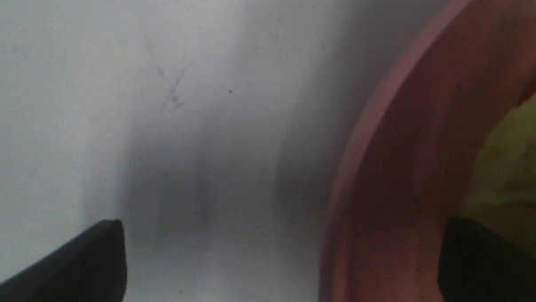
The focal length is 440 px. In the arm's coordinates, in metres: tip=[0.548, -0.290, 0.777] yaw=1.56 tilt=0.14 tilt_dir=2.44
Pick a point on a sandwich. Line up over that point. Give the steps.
Sandwich: pixel (524, 162)
Going straight down, the gripper lands at: (276, 216)
Gap right in the image ≈ 0.064 m
Gap up in the image ≈ 0.025 m
Image right, in the arm's axes = (cos(yaw), sin(yaw)) = (cos(1.56), sin(1.56)) = (0.011, 1.000)
Image up, in the arm's axes = (-sin(yaw), cos(yaw)) = (-1.000, 0.011)
Move = gap right × image right + gap up × image up = 0.064 × (0.011, 1.000) + 0.025 × (-1.000, 0.011) = (-0.024, 0.064) m
Target = tip + move = (0.548, -0.290) + (-0.024, 0.064) = (0.524, -0.226) m
Distance to move = √((-0.024)² + 0.064²) = 0.068 m
Lined up before moving (within 0.02 m)? 0.068 ≥ 0.02, so no
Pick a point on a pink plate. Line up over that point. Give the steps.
Pink plate: pixel (390, 206)
Going straight down, the gripper lands at: (276, 216)
Gap right in the image ≈ 0.032 m
Gap up in the image ≈ 0.008 m
Image right, in the arm's axes = (cos(yaw), sin(yaw)) = (cos(1.56), sin(1.56)) = (0.011, 1.000)
Image up, in the arm's axes = (-sin(yaw), cos(yaw)) = (-1.000, 0.011)
Move = gap right × image right + gap up × image up = 0.032 × (0.011, 1.000) + 0.008 × (-1.000, 0.011) = (-0.008, 0.032) m
Target = tip + move = (0.548, -0.290) + (-0.008, 0.032) = (0.540, -0.258) m
Distance to move = √((-0.008)² + 0.032²) = 0.033 m
Lined up before moving (within 0.02 m)? 0.033 ≥ 0.02, so no
